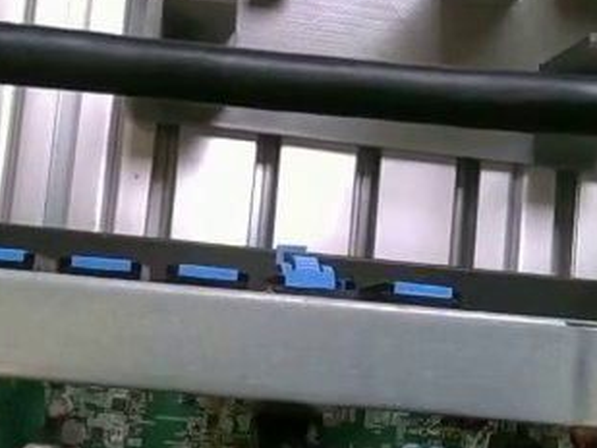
Can you measure the spot at x=161, y=315 to the spot at x=223, y=186? In centimetres, please. Use a full sentence.
Taking depth into account, the spot at x=161, y=315 and the spot at x=223, y=186 are 17.9 cm apart.
Can you measure the spot at x=124, y=443 to the spot at x=217, y=192? In centimetres, please. Use a full sentence.
Taking depth into account, the spot at x=124, y=443 and the spot at x=217, y=192 are 9.9 cm apart.
Can you measure the spot at x=140, y=406 to the spot at x=16, y=178? In centimetres, please. Use a full sentence.
Taking depth into account, the spot at x=140, y=406 and the spot at x=16, y=178 are 9.9 cm apart.
Camera distance of the spot at x=124, y=443? In centimetres, please. Use a full sentence.
The distance between the lens and the spot at x=124, y=443 is 26.2 cm.
How far does the spot at x=140, y=406 lie from the point of view of this shot? In centimetres, please. Use a full sentence.
The z-distance from the camera to the spot at x=140, y=406 is 26.4 cm.
The spot at x=161, y=315 and the spot at x=217, y=192: which is further from the camera? Use a full sentence.
Comparing how far the spot at x=161, y=315 and the spot at x=217, y=192 are from the camera, the farther is the spot at x=217, y=192.
Tell me the distance between the camera and the spot at x=28, y=163. In centimetres, please. Use a full sentence.
From the lens, the spot at x=28, y=163 is about 28.5 cm away.
Does the spot at x=223, y=186 lie beyond 46 cm of the camera?
No
